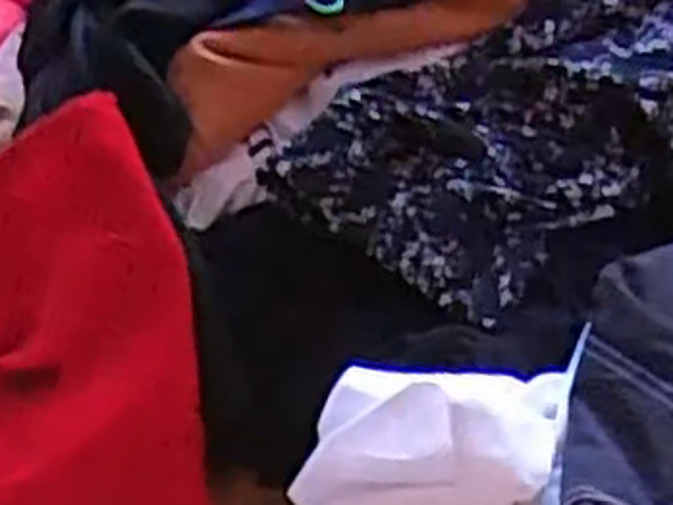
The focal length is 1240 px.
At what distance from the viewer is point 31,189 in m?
0.702

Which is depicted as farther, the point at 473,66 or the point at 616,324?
the point at 473,66

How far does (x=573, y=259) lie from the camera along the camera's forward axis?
695 millimetres

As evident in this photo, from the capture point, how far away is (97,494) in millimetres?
692

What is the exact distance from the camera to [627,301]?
2.142ft

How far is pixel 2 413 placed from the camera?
685 mm

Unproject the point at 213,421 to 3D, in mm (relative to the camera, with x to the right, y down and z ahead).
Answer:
(-70, 97, 720)

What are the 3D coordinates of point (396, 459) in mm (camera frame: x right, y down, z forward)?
(29, 102, 608)

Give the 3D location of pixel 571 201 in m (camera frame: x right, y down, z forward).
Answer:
(0.136, -0.030, 0.709)

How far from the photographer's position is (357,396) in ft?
2.054

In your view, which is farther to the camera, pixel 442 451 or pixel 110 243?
pixel 110 243

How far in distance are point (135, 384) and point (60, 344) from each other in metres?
0.047

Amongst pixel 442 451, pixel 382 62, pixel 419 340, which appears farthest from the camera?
pixel 382 62

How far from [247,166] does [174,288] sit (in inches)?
3.73

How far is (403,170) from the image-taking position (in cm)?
68.9

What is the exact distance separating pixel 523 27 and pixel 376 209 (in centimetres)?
15.4

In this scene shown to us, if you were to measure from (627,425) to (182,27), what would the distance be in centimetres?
35.6

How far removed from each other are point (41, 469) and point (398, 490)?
0.633 feet

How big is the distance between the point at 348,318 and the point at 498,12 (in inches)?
8.34

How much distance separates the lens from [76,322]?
0.694m

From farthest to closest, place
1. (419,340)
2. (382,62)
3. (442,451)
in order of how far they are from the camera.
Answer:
(382,62)
(419,340)
(442,451)

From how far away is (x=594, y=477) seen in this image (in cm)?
58.8

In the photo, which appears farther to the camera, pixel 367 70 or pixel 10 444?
pixel 367 70
